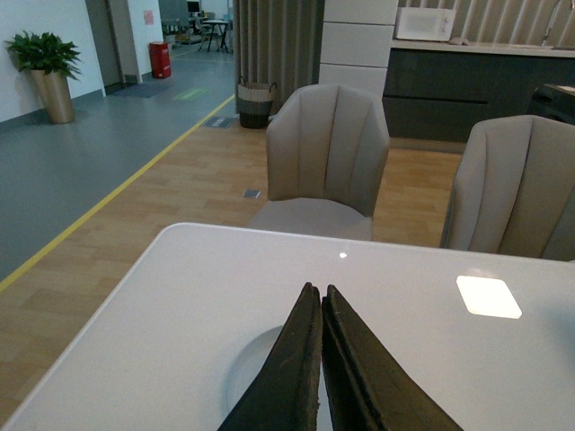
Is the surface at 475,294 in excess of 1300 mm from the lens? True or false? False.
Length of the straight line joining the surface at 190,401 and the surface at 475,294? Approximately 502 mm.
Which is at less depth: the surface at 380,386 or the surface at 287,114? The surface at 380,386.
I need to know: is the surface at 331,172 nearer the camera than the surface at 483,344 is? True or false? False.
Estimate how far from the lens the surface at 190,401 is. Approximately 437 mm.
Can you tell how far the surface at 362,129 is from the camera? Approximately 1224 mm.
